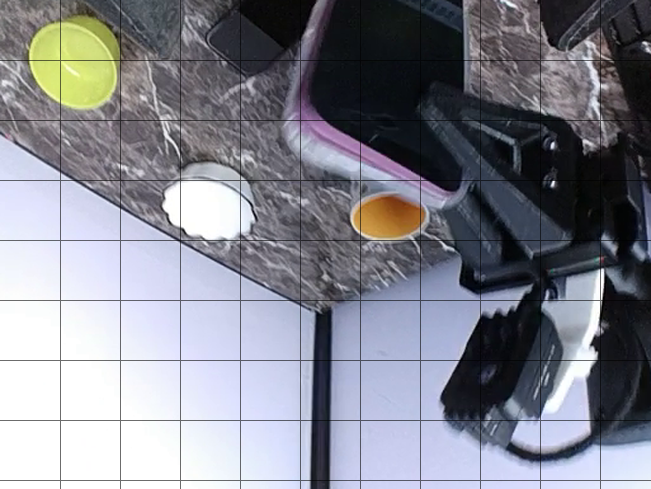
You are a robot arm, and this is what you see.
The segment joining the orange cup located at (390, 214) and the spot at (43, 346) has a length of 51.4 cm.
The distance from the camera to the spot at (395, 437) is 73.9 cm.
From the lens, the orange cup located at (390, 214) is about 51.5 cm away.
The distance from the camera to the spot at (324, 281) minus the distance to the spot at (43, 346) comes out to 30.7 cm.
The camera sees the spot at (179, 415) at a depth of 64.8 cm.
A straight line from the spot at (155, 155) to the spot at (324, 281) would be 40.0 cm long.
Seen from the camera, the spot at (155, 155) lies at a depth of 57.4 cm.
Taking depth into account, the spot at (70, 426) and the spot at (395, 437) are 54.9 cm apart.
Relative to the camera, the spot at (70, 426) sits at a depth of 50.8 cm.
